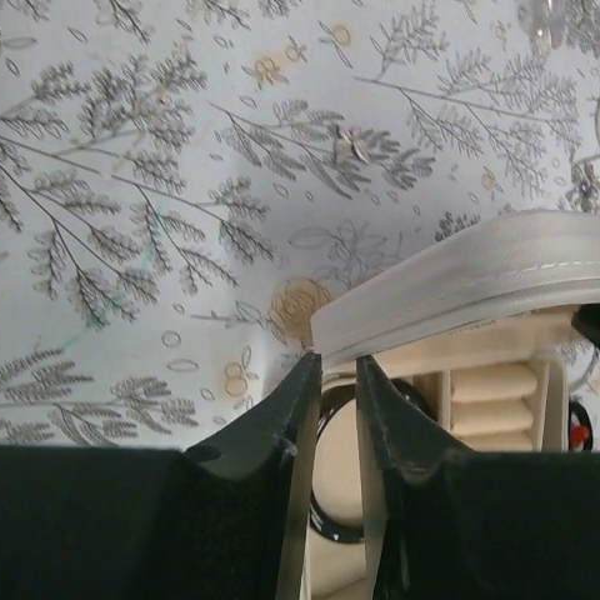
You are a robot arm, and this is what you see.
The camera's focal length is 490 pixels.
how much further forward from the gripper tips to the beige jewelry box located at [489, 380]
Looks like 3.8 centimetres.

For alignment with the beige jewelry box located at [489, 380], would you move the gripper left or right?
That's right.

